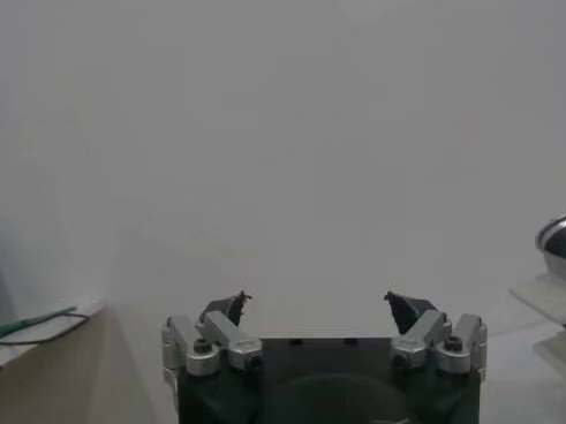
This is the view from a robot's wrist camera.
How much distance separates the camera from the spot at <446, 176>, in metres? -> approximately 0.617 m
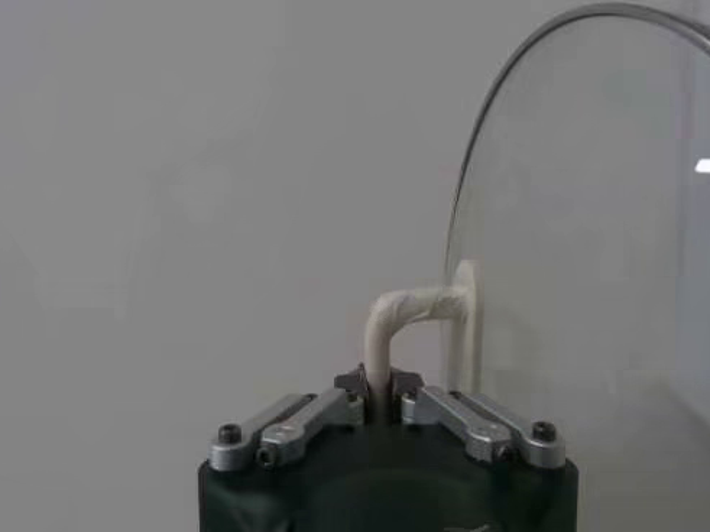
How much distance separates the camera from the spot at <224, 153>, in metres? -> approximately 0.562 m
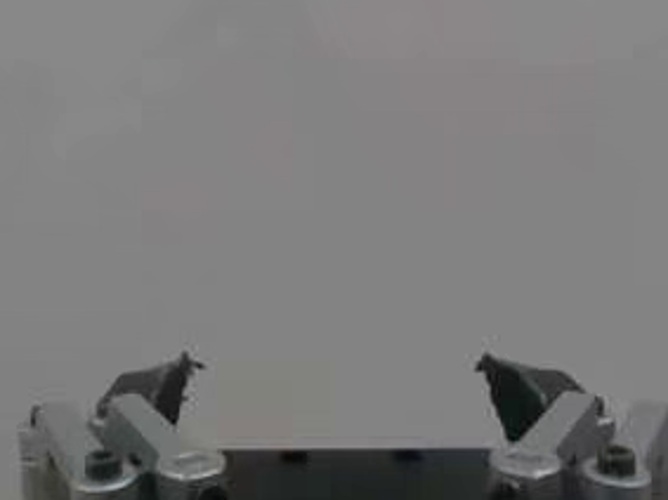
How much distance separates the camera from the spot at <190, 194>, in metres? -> approximately 0.636 m
